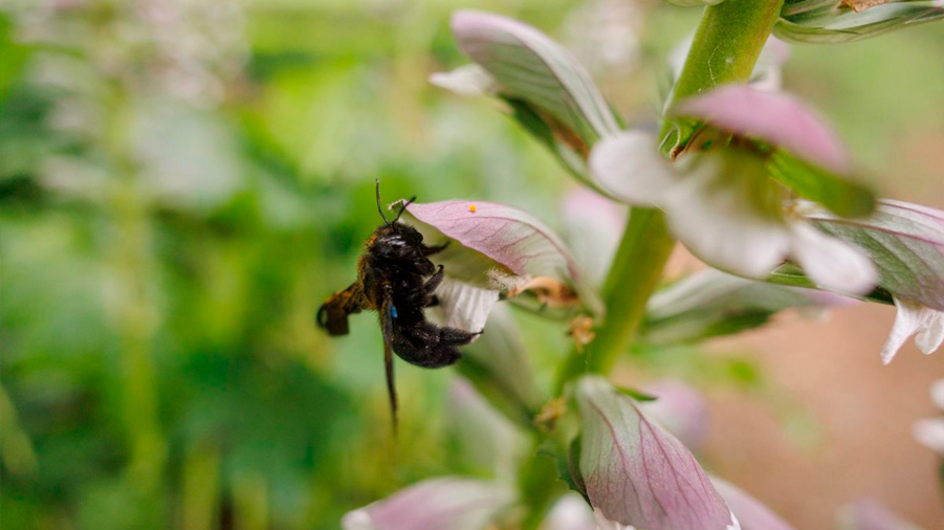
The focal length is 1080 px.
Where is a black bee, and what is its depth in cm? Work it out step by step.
Pixel: (397, 299)
Edge pixels: (378, 181), (395, 426)
Span in the image = sqrt((395 - 378)^2 + (426 - 181)^2) = 246 px
Real span ≈ 4.3 cm
Depth = focal length * real span / span in the image = 1080 * 4.3 / 246 = 18.9 cm
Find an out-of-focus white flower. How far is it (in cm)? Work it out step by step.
Pixel: (726, 212)
Edge pixels: (596, 147), (873, 285)
Span in the image = sqrt((873 - 596)^2 + (285 - 147)^2) = 309 px
Real span ≈ 4.0 cm
Depth = focal length * real span / span in the image = 1080 * 4.0 / 309 = 14.0 cm
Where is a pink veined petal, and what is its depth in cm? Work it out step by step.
Pixel: (770, 123)
Edge pixels: (686, 100), (848, 156)
Span in the image = sqrt((848 - 686)^2 + (156 - 100)^2) = 171 px
Real span ≈ 2.0 cm
Depth = focal length * real span / span in the image = 1080 * 2.0 / 171 = 12.6 cm
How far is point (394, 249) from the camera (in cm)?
19.0
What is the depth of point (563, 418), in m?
0.202
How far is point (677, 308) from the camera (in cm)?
21.3
